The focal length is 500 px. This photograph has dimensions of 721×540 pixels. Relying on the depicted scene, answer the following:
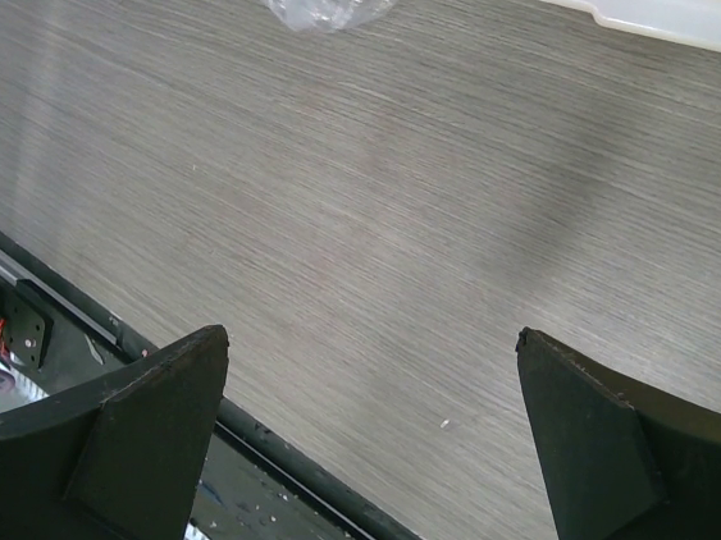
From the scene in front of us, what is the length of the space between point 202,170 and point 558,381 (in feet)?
1.204

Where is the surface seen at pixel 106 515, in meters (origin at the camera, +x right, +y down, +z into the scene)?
(-0.043, 0.042, 0.085)

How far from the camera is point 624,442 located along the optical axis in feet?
0.271

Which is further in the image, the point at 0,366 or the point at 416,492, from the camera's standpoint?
the point at 0,366

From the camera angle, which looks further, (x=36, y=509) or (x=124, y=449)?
(x=124, y=449)

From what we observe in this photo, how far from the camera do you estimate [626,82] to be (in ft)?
0.880

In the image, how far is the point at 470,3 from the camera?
30.1 cm

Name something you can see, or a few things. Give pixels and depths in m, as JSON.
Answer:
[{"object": "tray", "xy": [647, 14], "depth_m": 0.175}]

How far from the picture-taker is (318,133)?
14.26 inches

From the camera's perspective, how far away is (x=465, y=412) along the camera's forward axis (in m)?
0.341

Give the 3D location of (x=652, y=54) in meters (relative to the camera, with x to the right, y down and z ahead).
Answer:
(0.156, -0.115, 0.261)

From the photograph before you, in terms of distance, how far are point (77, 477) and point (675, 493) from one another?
8.8cm

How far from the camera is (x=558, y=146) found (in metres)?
0.289

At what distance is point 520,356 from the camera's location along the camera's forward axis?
14.6 centimetres

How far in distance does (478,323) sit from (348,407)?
12.6 centimetres

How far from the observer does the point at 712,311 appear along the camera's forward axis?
0.264 metres

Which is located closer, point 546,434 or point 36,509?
point 36,509

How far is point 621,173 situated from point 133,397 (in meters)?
0.274
